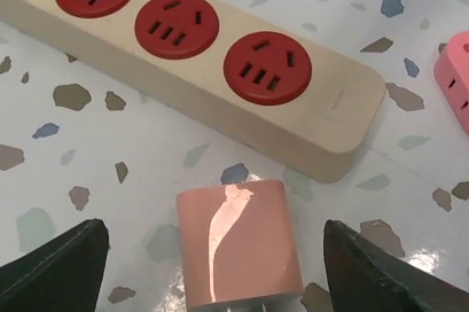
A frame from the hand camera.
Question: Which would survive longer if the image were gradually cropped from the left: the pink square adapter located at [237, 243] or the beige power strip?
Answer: the beige power strip

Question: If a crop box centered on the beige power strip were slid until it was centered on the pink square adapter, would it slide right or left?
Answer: left

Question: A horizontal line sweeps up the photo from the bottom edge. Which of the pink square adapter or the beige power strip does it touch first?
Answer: the pink square adapter

